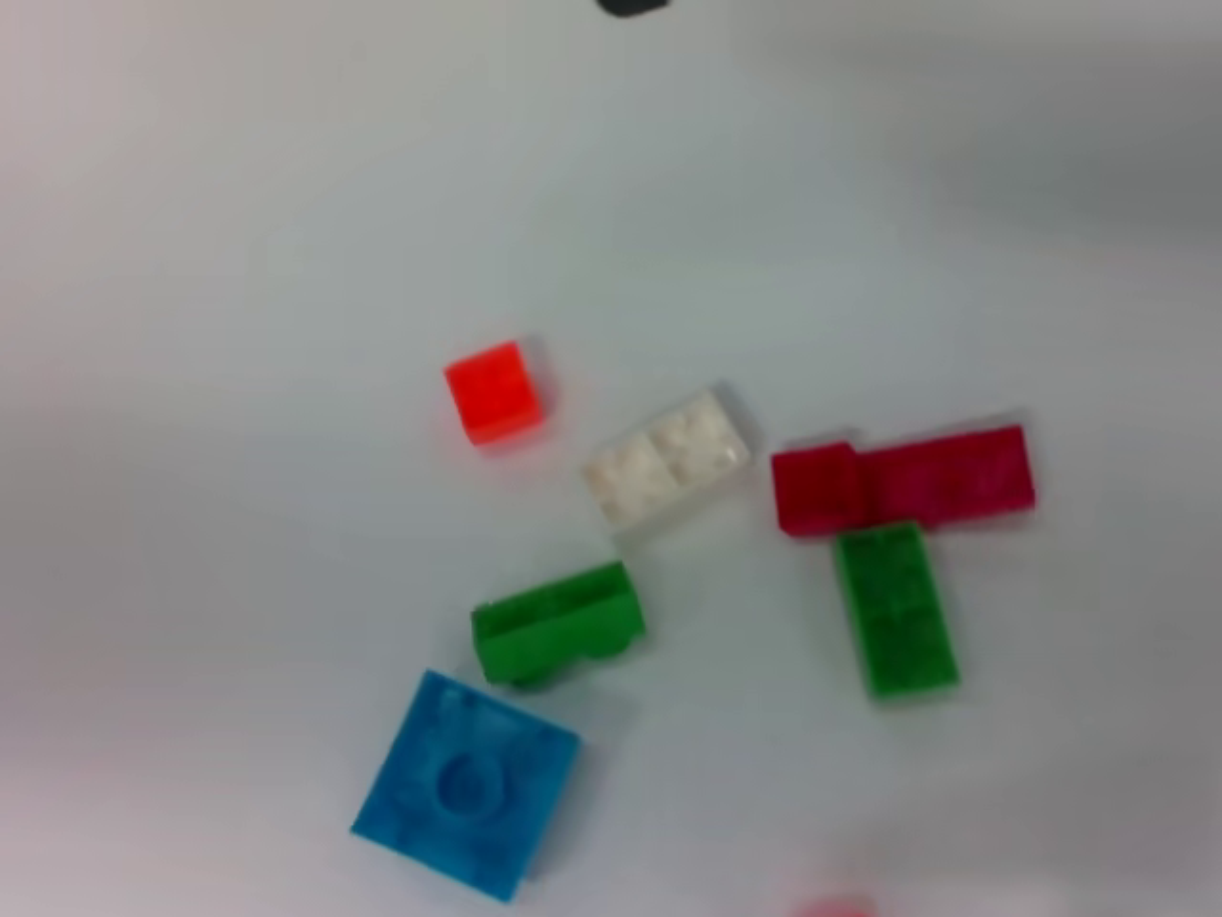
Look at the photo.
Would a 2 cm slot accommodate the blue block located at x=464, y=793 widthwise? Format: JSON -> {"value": false}
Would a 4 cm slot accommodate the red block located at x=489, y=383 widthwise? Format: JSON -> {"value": true}
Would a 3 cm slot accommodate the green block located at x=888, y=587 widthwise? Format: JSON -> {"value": true}
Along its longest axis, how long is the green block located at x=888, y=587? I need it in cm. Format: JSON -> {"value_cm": 3.2}
